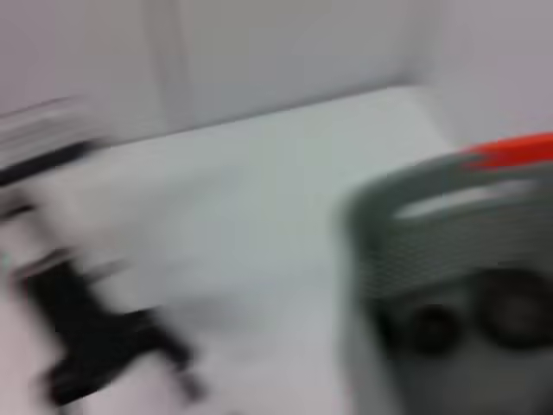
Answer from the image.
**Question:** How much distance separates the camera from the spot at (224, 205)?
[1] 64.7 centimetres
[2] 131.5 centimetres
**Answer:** 1

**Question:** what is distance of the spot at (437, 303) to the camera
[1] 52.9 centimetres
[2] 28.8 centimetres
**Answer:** 1

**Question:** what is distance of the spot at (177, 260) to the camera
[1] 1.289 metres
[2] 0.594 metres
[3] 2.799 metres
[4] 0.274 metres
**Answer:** 2

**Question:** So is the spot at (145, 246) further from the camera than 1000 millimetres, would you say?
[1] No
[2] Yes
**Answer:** 1

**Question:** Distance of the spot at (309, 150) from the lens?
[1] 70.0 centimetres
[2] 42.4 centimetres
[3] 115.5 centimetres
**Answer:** 1

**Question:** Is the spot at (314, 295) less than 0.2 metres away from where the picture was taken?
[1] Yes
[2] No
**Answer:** 2

